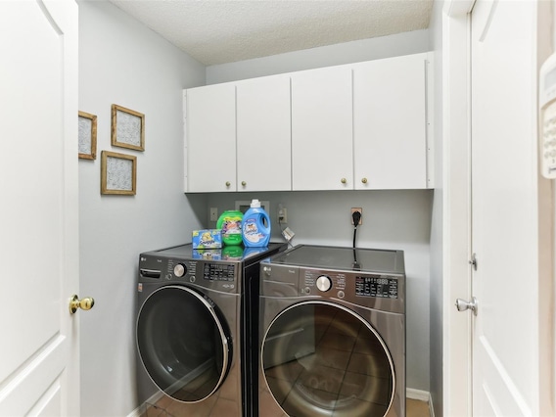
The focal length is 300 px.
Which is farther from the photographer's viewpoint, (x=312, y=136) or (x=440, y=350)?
(x=312, y=136)

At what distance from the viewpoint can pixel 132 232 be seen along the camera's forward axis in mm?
1841

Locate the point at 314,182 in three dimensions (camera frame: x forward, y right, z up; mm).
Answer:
(1933, 235, 166)

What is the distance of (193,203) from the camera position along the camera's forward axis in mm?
2390

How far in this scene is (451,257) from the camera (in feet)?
3.99

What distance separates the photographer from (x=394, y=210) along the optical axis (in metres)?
2.08

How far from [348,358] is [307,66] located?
1973 mm

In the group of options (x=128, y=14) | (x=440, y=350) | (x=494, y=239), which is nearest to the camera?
(x=494, y=239)

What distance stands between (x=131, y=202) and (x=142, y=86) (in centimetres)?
73

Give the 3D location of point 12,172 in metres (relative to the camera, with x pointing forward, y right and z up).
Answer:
(0.74, -0.64, 0.09)

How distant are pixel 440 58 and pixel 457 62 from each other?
178 mm

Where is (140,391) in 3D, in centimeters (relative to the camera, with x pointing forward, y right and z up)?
(181, -82, -109)

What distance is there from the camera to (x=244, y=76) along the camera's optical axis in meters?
2.44

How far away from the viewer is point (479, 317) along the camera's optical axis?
1.07 meters

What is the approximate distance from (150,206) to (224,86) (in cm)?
97

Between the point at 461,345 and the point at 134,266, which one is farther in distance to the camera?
the point at 134,266

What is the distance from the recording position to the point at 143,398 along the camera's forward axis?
5.91ft

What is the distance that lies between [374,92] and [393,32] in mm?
595

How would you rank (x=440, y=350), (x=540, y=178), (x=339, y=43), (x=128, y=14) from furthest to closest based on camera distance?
(x=339, y=43) > (x=128, y=14) > (x=440, y=350) > (x=540, y=178)

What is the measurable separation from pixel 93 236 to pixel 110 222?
0.12 meters

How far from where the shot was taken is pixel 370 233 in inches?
84.3

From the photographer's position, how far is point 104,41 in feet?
5.46
